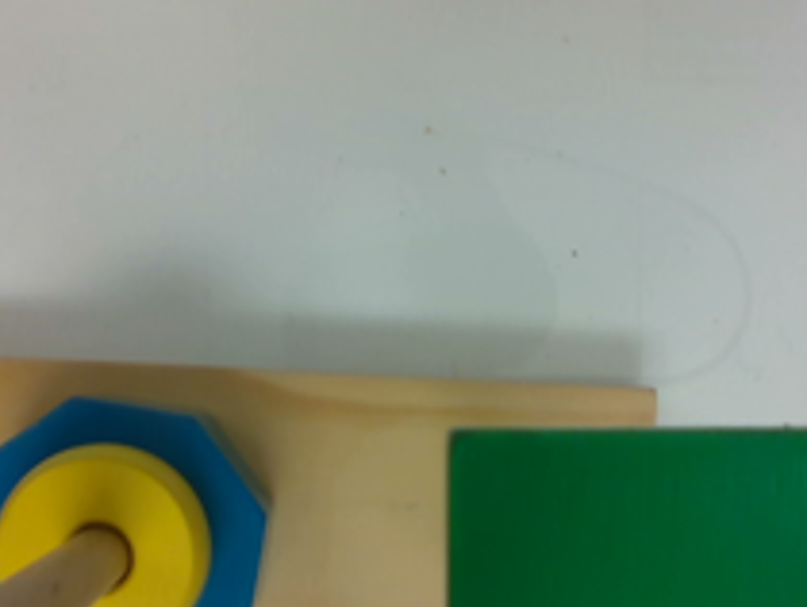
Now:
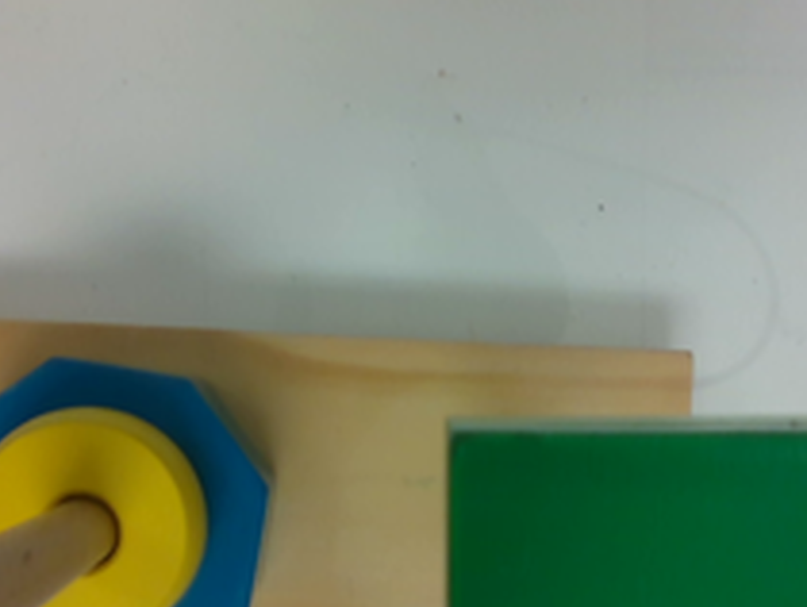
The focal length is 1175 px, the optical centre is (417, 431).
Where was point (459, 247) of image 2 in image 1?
[442, 290]
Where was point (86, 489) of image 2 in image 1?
[102, 519]
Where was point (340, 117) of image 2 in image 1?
[333, 170]
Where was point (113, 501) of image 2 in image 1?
[126, 529]
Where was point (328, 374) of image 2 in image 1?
[321, 408]
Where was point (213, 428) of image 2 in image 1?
[216, 461]
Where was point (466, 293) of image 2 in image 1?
[449, 332]
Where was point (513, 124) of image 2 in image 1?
[492, 177]
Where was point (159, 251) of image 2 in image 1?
[167, 293]
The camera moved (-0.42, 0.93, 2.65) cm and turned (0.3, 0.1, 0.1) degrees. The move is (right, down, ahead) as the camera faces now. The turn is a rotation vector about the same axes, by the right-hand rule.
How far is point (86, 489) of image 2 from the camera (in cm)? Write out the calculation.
Match in image 1: (102, 519)
Lens distortion: small
Without the rotation = (102, 519) rotated by (-0.3, -0.1, -0.1) degrees = (100, 526)
Disparity in y = 526 - 489 = 37 px
Pixels from centre = 526 - 431 = 95 px
Depth = (focal length * move down - pixels from centre * move ahead) / disparity = (1175 * 0.93 - 95 * 2.65) / 37 = (1092.75 - 251.75) / 37 = 841 / 37 = 22.7 cm
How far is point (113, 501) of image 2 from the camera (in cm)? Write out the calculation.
Match in image 1: (126, 529)
Lens distortion: small
Without the rotation = (126, 529) rotated by (-0.3, -0.1, -0.1) degrees = (124, 536)
Disparity in y = 536 - 501 = 35 px
Pixels from centre = 536 - 431 = 105 px
Depth = (focal length * move down - pixels from centre * move ahead) / disparity = (1175 * 0.93 - 105 * 2.65) / 35 = (1092.75 - 278.25) / 35 = 814.5 / 35 = 23.3 cm
